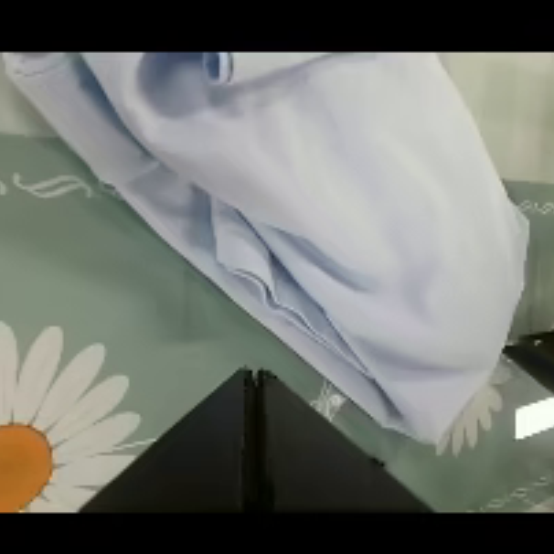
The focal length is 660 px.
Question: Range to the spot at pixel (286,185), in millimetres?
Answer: That's 297 mm.

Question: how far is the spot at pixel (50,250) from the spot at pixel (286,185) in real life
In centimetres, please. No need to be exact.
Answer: ~11 cm

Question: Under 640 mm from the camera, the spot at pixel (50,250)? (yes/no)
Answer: Yes

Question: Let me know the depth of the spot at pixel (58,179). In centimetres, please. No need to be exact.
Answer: Looks like 26 cm.

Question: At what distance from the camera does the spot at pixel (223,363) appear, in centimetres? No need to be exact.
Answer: Looks like 32 cm.

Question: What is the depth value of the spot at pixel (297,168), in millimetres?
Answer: Estimated at 299 mm.

